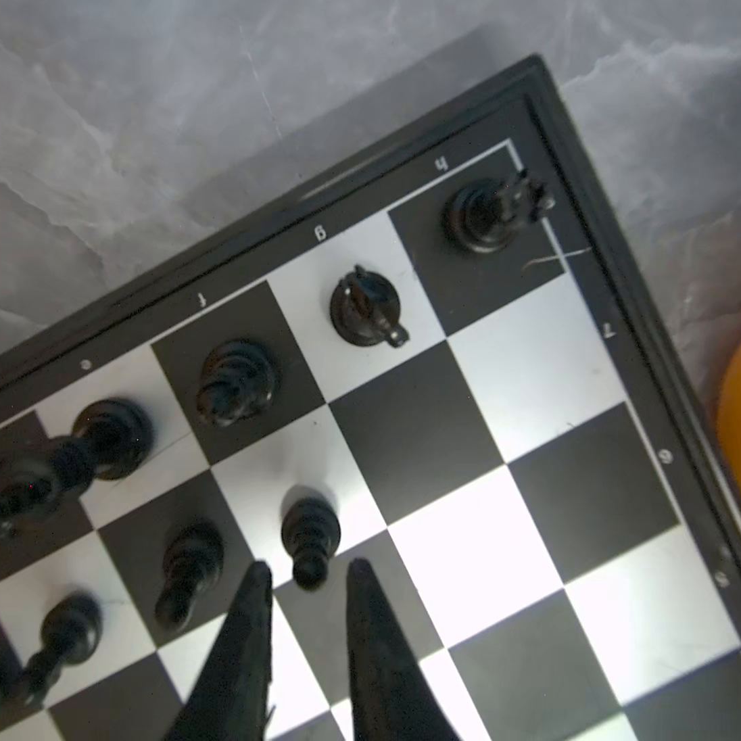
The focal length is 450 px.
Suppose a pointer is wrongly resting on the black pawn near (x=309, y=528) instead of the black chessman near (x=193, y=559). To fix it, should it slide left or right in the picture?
Left
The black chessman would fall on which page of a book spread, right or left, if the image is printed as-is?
Left
